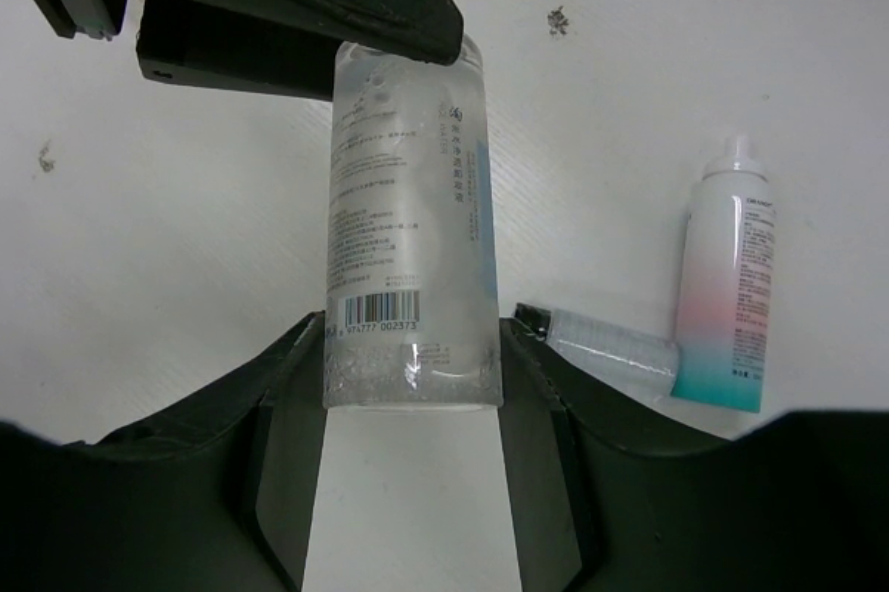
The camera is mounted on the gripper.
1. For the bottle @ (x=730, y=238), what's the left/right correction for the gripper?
6.6 in right, roughly.
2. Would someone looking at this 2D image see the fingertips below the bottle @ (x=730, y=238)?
Yes.
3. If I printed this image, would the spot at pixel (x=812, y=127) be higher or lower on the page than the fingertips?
The spot at pixel (x=812, y=127) is higher in the image.
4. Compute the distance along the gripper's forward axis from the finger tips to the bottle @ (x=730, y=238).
Close to 4.9 in.
